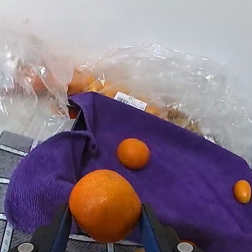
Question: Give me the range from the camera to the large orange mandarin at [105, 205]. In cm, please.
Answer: 9.5 centimetres

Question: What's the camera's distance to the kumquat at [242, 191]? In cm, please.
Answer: 29.1 centimetres

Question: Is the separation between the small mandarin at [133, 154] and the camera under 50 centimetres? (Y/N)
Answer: Y

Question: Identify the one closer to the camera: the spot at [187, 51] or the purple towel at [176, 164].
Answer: the purple towel at [176, 164]

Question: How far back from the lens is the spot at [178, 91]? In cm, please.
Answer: 43.2 centimetres

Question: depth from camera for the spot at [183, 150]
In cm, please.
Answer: 35.1 centimetres

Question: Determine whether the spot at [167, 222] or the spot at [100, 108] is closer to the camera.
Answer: the spot at [167, 222]

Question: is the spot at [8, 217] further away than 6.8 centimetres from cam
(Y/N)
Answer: Y

